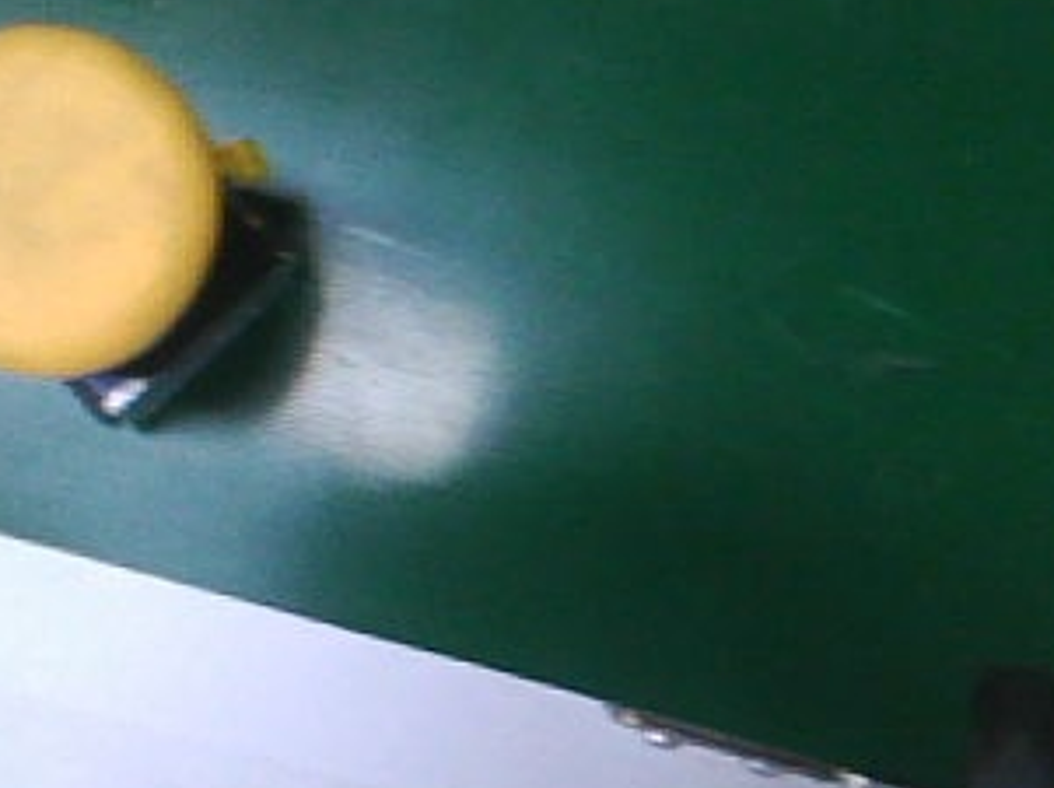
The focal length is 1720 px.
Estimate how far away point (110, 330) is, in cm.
18.6
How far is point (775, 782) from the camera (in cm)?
32.3
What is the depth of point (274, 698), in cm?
32.6
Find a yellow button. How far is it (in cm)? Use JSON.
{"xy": [40, 173], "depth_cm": 18.5}
